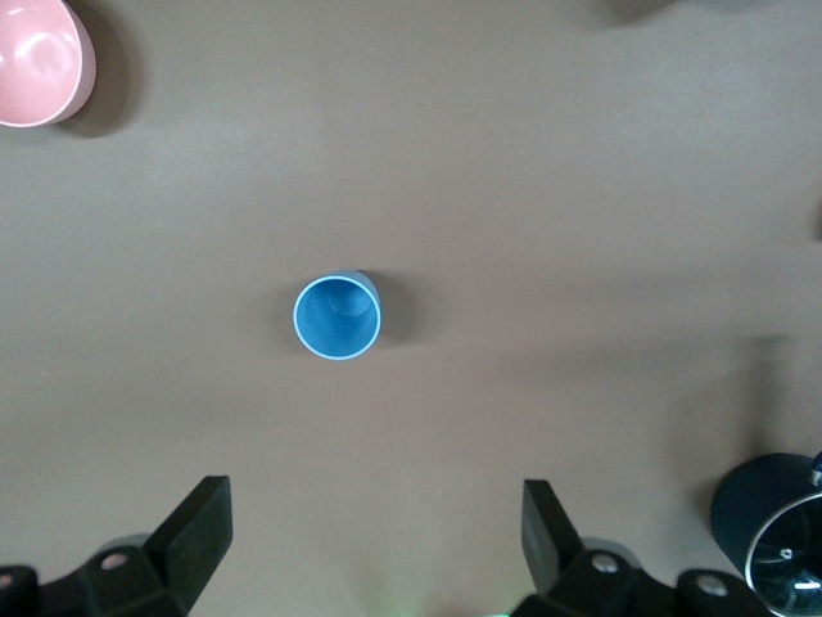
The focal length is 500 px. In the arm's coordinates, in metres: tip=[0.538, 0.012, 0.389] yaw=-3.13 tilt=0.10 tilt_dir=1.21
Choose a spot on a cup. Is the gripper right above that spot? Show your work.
Cup: at (338, 315)
Where the gripper would land: (414, 288)
Offset right in the image: about -0.082 m
Offset up in the image: about -0.025 m
Image right, in the arm's axes = (cos(yaw), sin(yaw)) = (cos(-3.13), sin(-3.13)) = (-1.000, -0.012)
Image up, in the arm's axes = (-sin(yaw), cos(yaw)) = (0.012, -1.000)
Move = offset right * image right + offset up * image up = -0.082 * (-1.000, -0.012) + (-0.025) * (0.012, -1.000) = (0.082, 0.026) m
New position = tip + move = (0.538, 0.012) + (0.082, 0.026) = (0.620, 0.038) m
Distance to move = sqrt(0.082^2 + 0.026^2) = 0.086 m
Lined up (within 0.02 m)? 0.086 >= 0.02, so no
